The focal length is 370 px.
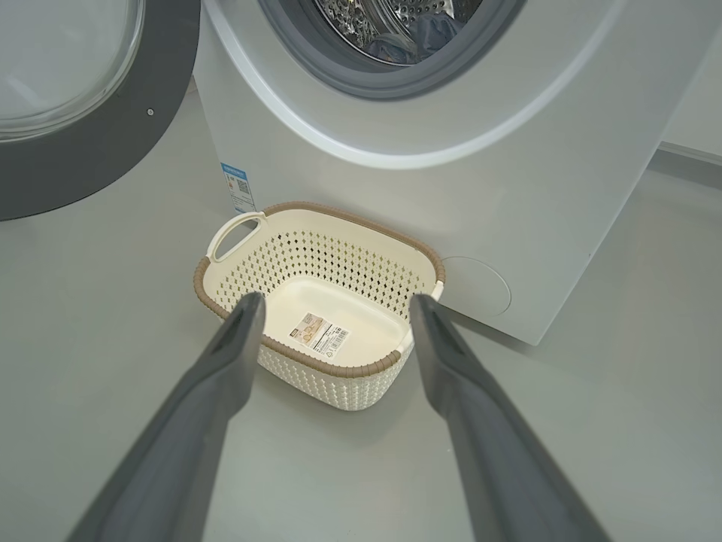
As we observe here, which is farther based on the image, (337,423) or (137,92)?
(337,423)

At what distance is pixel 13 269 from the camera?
1.954 ft

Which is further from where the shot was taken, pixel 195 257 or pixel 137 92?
pixel 195 257

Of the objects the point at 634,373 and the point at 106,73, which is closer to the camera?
the point at 106,73

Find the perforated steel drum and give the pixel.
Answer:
(368,16)

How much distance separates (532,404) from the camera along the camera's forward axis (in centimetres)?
47.0

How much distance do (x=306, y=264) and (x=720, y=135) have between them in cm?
81.3

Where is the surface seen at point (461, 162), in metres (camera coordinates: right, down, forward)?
(0.099, -0.109, 0.383)

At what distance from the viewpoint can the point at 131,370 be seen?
475 mm

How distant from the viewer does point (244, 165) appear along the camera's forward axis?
56.2 centimetres

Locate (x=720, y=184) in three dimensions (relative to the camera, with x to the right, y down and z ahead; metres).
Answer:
(0.743, -0.180, 0.814)

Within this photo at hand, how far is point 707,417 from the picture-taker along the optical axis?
1.528 ft

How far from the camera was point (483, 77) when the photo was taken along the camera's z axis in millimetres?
341

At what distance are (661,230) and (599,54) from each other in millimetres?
567

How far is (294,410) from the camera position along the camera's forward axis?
0.45m

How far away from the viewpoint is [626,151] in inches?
12.15

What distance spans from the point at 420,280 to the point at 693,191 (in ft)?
2.29

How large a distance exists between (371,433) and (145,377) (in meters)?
0.31
